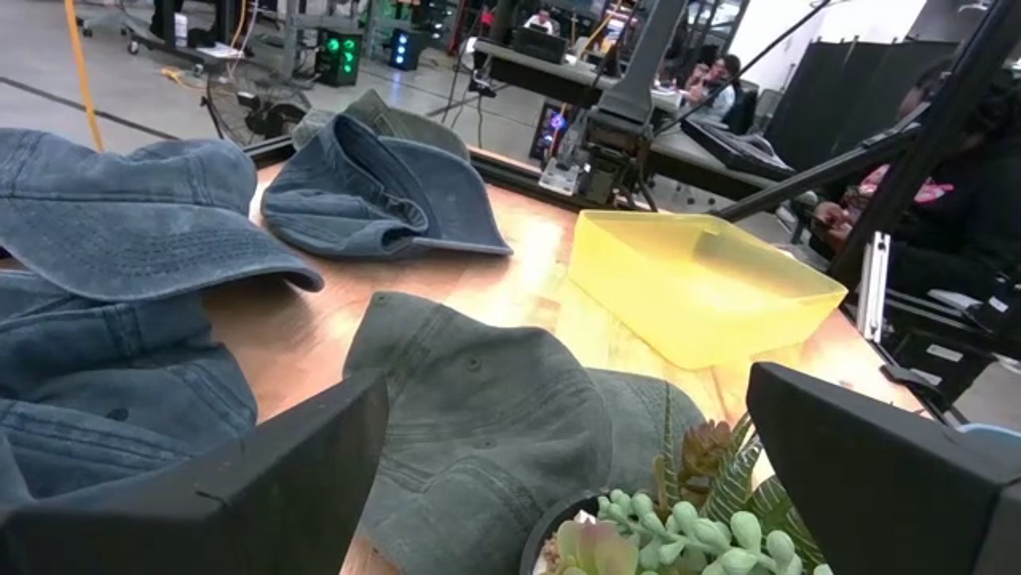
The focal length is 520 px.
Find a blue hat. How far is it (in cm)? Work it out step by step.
Pixel: (374, 197)
Edge pixels: (272, 183), (486, 191)
Span in pixels = sqrt((486 - 272)**2 + (191 - 183)**2) = 214 px
Physical span ~ 21.2 cm
Depth = focal length * physical span / span in pixels = 520 * 21.2 / 214 = 51.5 cm
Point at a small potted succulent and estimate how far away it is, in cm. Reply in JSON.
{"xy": [710, 527], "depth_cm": 14.6}
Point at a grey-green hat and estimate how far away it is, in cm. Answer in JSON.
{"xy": [519, 430], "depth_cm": 24.4}
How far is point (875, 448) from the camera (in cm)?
7.3
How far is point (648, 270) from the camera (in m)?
0.440
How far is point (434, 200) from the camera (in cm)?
51.7
